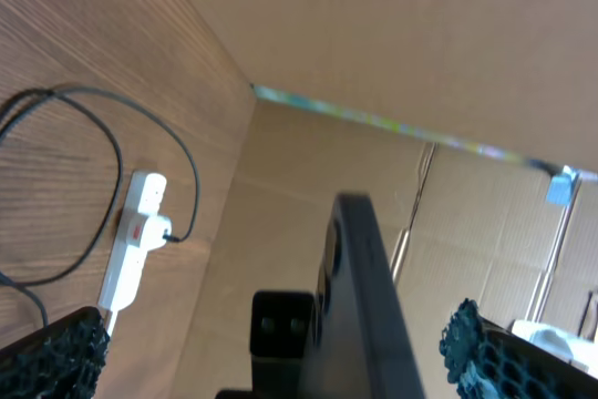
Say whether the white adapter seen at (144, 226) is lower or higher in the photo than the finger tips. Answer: higher
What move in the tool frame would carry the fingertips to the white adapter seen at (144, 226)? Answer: 0.186 metres to the left / 0.173 metres down / 0.348 metres forward
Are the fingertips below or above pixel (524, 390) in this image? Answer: above
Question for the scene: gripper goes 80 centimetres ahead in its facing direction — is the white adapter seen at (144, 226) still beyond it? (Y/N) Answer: N
